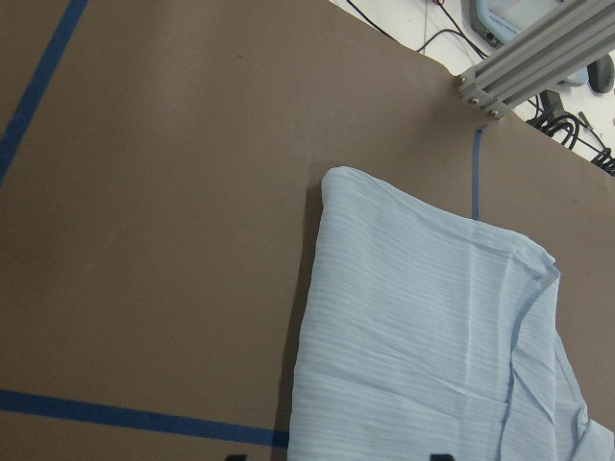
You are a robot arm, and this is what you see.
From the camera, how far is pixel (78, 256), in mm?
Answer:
269 mm
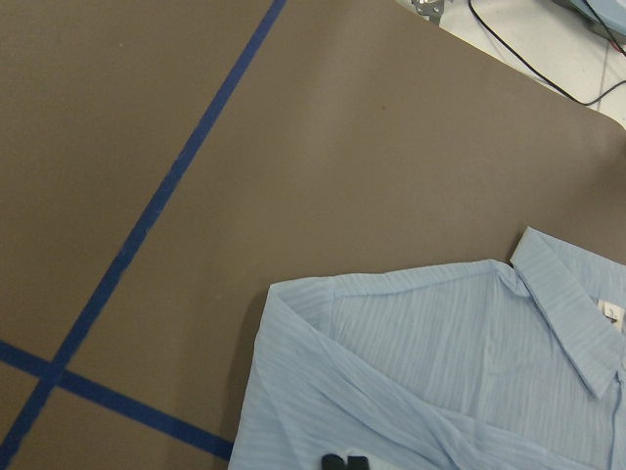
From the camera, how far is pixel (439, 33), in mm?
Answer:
432 mm
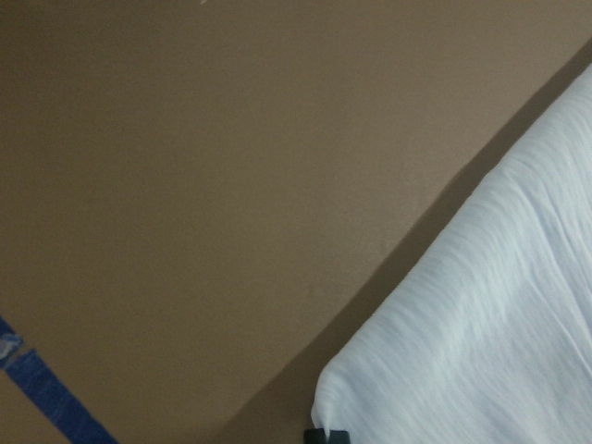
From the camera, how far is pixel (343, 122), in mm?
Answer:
190 mm
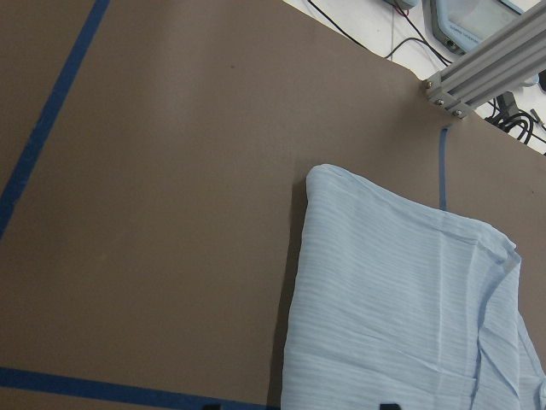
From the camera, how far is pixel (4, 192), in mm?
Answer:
253 mm
